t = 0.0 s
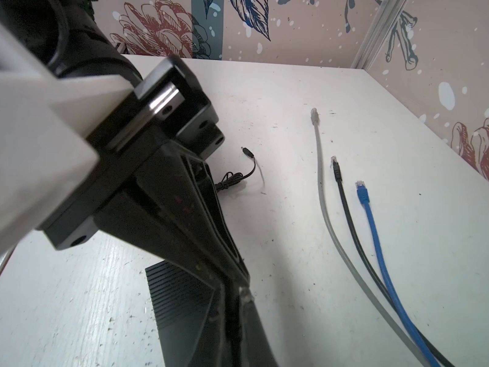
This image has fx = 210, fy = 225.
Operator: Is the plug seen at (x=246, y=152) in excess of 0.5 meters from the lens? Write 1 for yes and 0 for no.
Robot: 0
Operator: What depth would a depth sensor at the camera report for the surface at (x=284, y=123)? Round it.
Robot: Approximately 0.42 meters
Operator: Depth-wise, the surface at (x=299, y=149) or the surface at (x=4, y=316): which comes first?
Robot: The surface at (x=4, y=316)
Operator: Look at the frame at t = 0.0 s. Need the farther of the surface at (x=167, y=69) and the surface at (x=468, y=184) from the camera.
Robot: The surface at (x=468, y=184)
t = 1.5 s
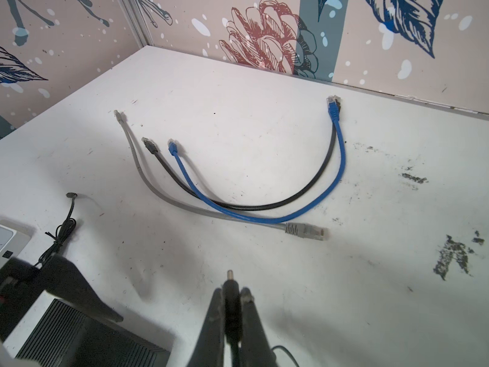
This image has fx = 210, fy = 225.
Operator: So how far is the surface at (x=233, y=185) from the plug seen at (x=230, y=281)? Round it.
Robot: Approximately 0.21 meters
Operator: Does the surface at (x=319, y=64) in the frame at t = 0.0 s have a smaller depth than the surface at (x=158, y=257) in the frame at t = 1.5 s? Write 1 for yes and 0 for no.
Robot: 0
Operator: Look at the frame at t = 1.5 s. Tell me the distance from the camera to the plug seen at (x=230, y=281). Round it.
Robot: Approximately 0.10 meters
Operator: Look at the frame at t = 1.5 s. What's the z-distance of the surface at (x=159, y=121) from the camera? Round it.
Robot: Approximately 0.42 meters
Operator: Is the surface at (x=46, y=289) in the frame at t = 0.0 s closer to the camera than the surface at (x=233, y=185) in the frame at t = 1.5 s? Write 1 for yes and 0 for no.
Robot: 1
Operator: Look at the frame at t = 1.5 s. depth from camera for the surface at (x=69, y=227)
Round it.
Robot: Approximately 0.29 meters
